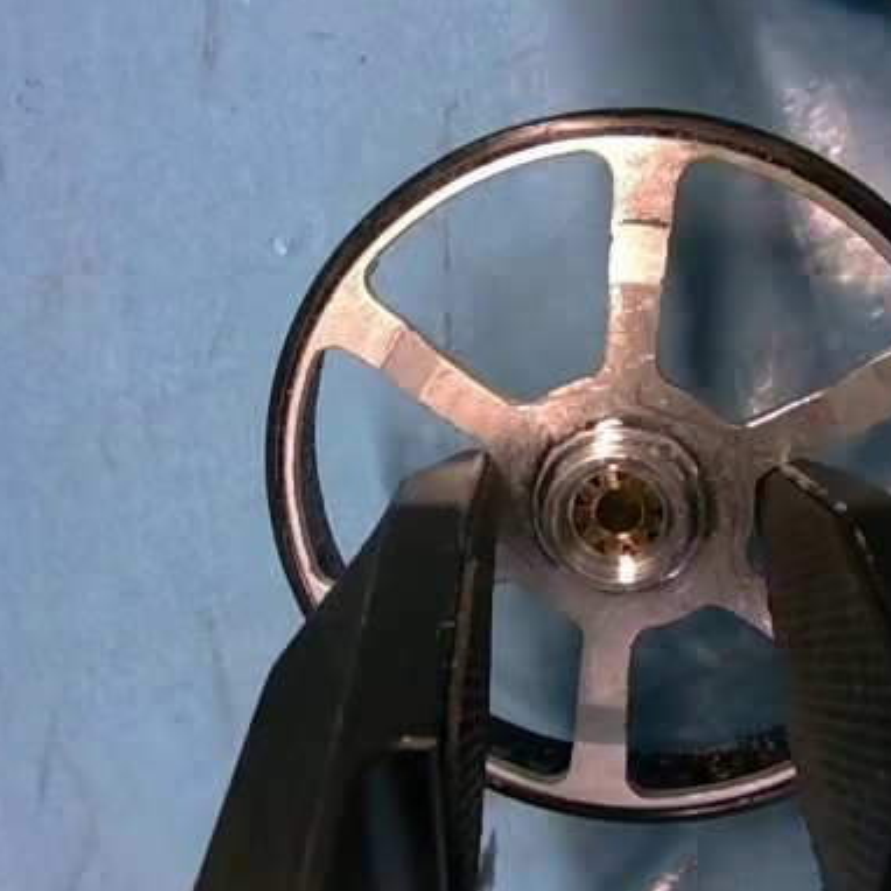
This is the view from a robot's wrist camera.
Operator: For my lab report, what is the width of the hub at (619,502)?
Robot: 19 millimeters
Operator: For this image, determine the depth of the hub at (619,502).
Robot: 108 millimeters
